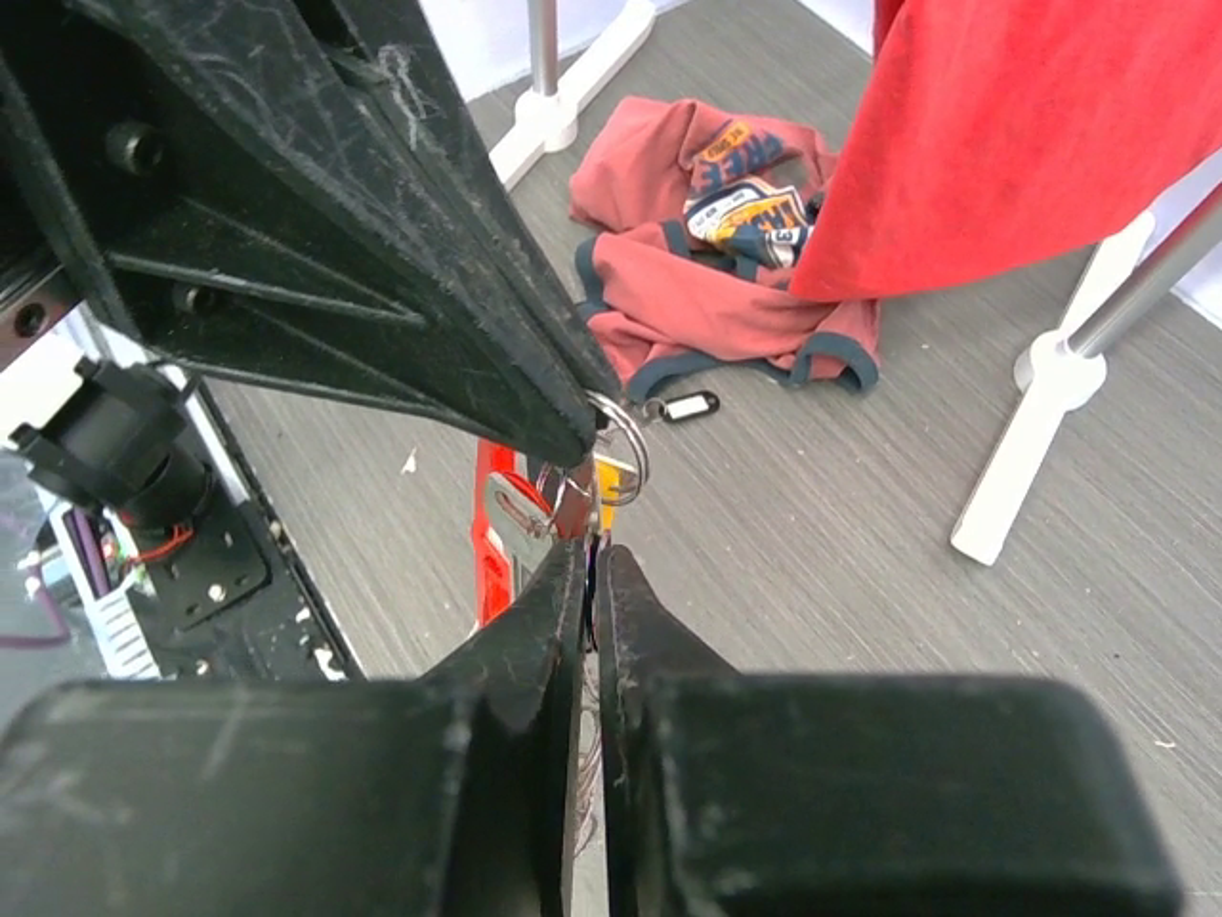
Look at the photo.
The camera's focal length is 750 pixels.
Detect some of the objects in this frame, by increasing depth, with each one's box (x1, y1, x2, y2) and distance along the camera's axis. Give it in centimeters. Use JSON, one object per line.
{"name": "red cloth", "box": [792, 0, 1222, 300], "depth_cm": 38.0}
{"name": "black key tag", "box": [645, 390, 720, 424], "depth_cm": 56.8}
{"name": "red cloth", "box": [571, 97, 876, 401], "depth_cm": 59.3}

